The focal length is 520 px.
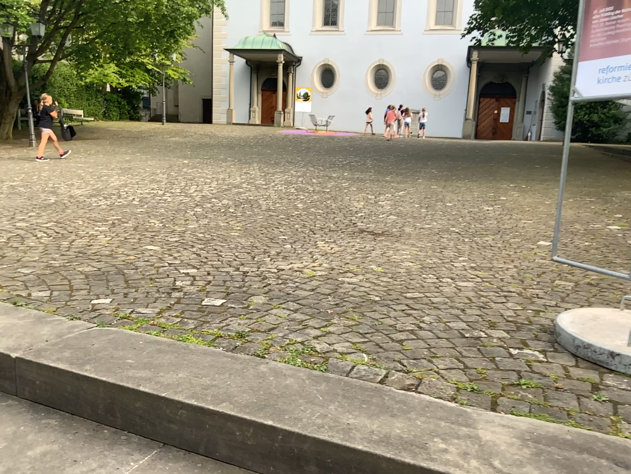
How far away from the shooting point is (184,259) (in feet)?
10.8

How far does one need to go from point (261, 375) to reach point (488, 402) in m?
0.68

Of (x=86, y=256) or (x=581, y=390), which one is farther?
(x=86, y=256)

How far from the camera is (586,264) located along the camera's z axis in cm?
362

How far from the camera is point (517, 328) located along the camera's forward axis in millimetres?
2160

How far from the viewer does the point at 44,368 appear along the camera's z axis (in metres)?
1.69

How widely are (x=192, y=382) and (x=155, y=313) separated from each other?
2.40 feet

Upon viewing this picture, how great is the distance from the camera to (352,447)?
126 cm

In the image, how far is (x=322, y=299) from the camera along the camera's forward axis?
2.51 metres

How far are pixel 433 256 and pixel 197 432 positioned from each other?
2537mm

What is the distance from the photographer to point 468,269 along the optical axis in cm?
330

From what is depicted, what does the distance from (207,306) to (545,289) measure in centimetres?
183

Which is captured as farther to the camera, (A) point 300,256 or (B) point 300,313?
(A) point 300,256

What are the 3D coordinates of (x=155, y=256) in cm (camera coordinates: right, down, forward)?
(-98, 12, 332)

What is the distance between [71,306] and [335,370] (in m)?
1.28

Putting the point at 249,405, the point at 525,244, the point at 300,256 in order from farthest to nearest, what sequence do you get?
the point at 525,244 > the point at 300,256 > the point at 249,405

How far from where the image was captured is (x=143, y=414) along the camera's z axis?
1513 millimetres

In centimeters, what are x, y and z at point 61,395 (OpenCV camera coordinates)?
(-79, 50, 166)

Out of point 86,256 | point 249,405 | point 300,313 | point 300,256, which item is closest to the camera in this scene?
point 249,405

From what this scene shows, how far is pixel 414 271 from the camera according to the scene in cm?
319

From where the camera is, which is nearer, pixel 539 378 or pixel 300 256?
pixel 539 378

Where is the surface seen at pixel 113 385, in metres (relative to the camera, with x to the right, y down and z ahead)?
(-0.59, 0.44, 1.56)

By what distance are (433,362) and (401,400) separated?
1.14 ft
